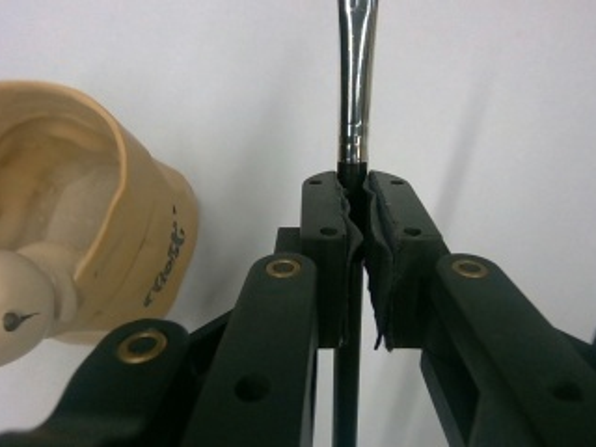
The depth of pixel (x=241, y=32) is 9 in.
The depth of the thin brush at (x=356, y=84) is 3 in.
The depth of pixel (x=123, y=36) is 9 in.
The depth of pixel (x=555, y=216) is 7 in.
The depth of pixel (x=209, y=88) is 8 in.
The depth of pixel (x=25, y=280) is 4 in.
